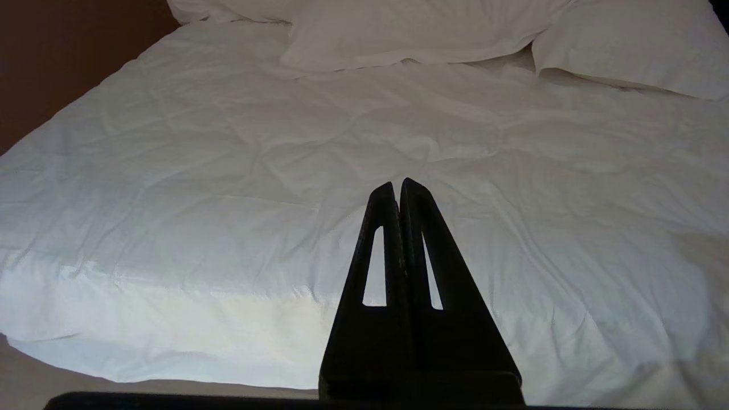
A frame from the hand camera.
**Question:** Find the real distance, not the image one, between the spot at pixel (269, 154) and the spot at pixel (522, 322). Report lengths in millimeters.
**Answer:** 488 mm

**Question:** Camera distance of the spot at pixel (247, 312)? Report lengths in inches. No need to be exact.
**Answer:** 20 in

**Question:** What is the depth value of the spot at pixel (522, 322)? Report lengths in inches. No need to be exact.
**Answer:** 18 in

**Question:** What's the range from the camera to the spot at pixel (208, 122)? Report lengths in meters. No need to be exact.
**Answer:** 0.76 m

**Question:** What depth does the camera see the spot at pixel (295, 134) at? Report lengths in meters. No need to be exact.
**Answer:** 0.72 m

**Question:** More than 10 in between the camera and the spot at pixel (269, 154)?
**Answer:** Yes

